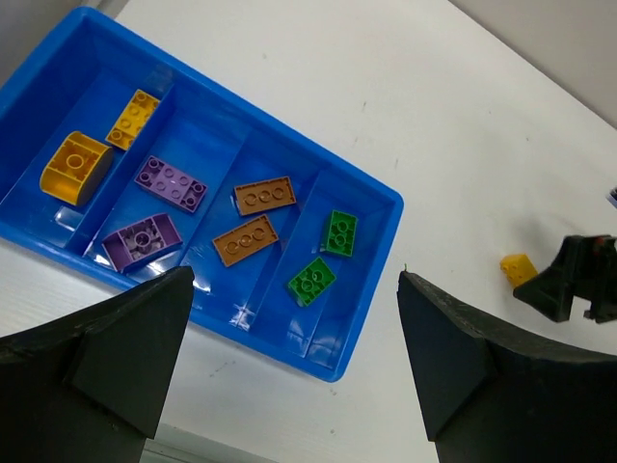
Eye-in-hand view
Judging by the photo, is the purple lego at pixel (161, 178) left of the gripper fingertips or right of them? Format: JSON -> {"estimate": "left"}
After the gripper moves 60 centimetres in its pointing direction, are the fingertips beyond the point level with the blue tray at pixel (80, 77)? Format: JSON -> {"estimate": true}
Tell me: right or left, which direction moves the gripper toward the yellow lego at pixel (71, 177)? Format: JSON -> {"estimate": "left"}
The purple lego at pixel (161, 178) remains still. In the picture, must the blue tray at pixel (80, 77) travel down or up to get to it? Format: JSON -> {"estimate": "down"}
Is a rightward move of the blue tray at pixel (80, 77) required to bring it in line with the stationary gripper? Format: JSON -> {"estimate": true}
